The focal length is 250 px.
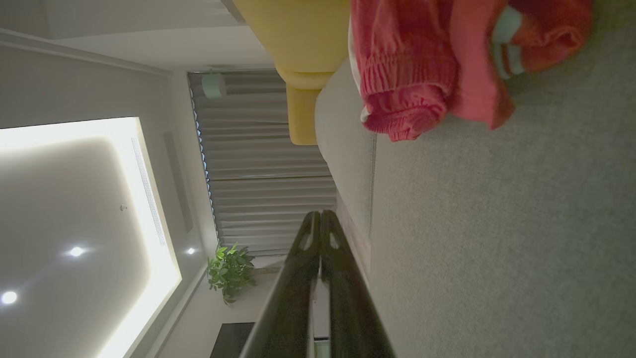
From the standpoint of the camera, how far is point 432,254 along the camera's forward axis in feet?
0.706

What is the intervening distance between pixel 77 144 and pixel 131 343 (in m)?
1.973

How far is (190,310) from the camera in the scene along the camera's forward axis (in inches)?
129.73

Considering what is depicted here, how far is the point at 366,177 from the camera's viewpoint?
0.611 metres

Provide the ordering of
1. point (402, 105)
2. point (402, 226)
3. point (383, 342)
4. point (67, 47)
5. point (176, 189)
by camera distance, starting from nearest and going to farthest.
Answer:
point (383, 342)
point (402, 105)
point (402, 226)
point (67, 47)
point (176, 189)

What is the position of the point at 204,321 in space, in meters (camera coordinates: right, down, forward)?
(-1.454, 1.567, 3.091)

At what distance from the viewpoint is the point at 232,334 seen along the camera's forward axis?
2.809 metres

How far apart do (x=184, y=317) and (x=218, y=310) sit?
0.447 meters

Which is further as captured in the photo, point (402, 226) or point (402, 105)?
point (402, 226)

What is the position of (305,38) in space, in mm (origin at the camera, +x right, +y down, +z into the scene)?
(-38, -471, 710)

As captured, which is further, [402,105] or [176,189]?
[176,189]

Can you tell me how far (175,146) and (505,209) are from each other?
4.123m

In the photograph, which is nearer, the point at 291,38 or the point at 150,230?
the point at 291,38

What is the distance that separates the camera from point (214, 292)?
3614mm

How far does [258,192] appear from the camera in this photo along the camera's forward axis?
13.154 ft

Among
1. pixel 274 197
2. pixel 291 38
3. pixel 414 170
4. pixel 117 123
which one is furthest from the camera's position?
pixel 274 197

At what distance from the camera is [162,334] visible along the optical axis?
9.447ft

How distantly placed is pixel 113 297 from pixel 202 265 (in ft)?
6.649

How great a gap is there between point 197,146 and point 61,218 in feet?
6.821

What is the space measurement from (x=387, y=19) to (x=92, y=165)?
9.516 ft

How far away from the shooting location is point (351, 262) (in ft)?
0.247

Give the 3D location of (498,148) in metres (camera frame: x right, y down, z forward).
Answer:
(0.106, -0.029, 0.142)

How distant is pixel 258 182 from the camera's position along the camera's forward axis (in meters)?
3.947
